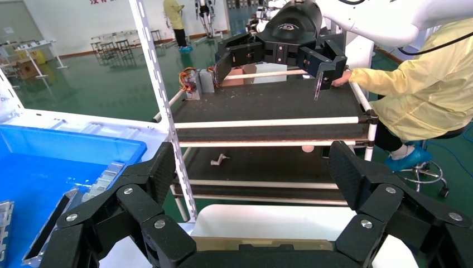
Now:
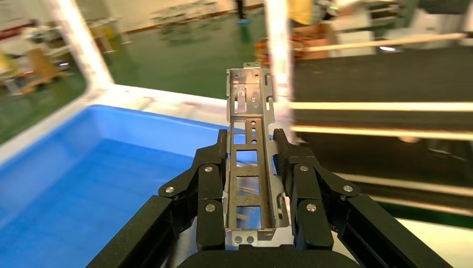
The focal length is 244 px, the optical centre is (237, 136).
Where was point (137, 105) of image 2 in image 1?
[48, 125]
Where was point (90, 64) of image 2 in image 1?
[3, 92]
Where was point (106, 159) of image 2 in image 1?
[12, 168]
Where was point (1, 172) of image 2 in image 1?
out of view
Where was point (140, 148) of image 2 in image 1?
[44, 158]
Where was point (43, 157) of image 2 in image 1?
out of view
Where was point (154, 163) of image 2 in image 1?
[54, 168]
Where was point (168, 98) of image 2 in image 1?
[77, 119]
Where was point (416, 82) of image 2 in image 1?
[301, 104]
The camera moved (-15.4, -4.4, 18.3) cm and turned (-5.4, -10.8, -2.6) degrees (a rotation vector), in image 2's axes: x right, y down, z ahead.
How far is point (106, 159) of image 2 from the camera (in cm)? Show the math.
Match in image 1: (12, 168)
Lens distortion: small
With the camera's turn undone = (12, 168) rotated by (5.4, 10.8, 2.6) degrees = (86, 134)
Parallax in y = 134 - 159 = -25 px
Pixels from centre = 134 - 136 = -2 px
Depth = (focal length * move down - pixels from centre * move ahead) / parallax = (244 * (-4.4) - (-2) * 18.3) / (-25) = (-1073.6 - (-36.6)) / (-25) = -1037 / (-25) = 41.5 cm
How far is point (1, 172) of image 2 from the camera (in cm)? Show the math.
Match in image 1: out of view, so can't triangulate
Depth ≈ 32.3 cm
